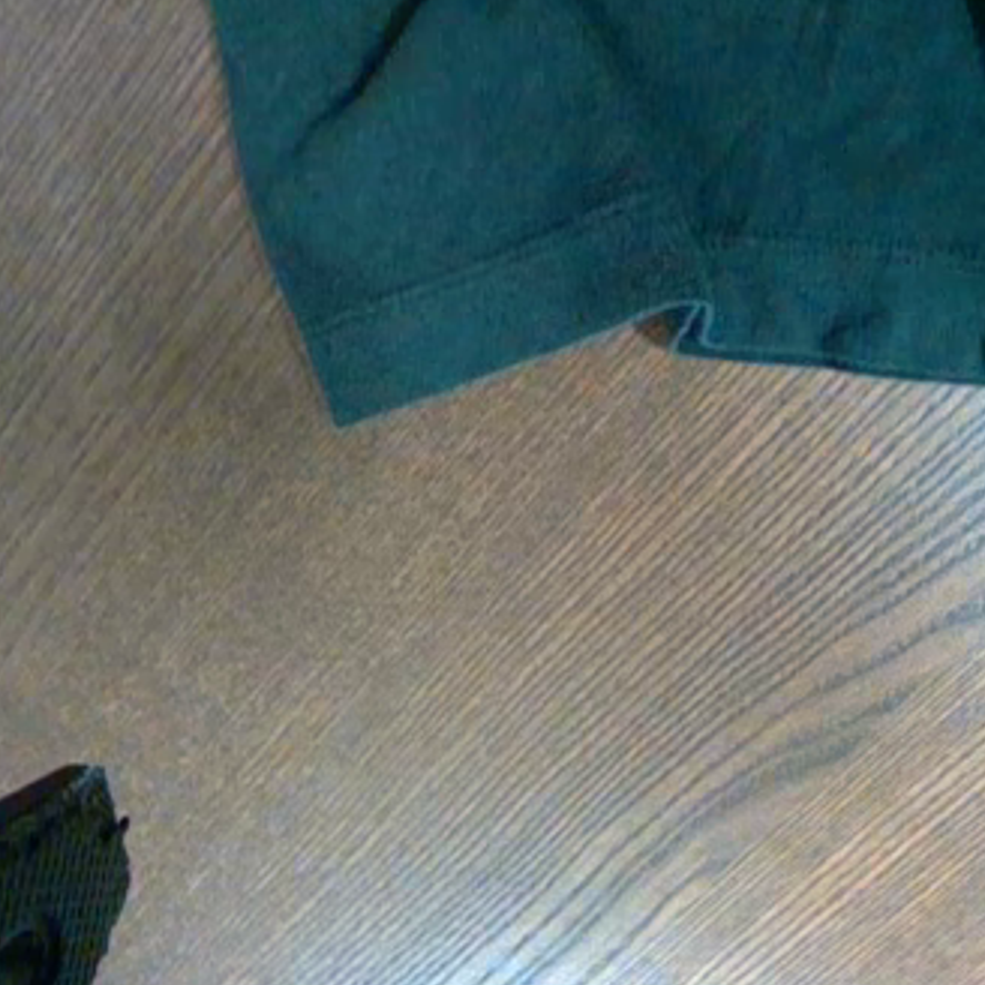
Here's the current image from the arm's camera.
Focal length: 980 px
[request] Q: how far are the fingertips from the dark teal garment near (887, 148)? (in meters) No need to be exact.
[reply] roughly 0.15 meters
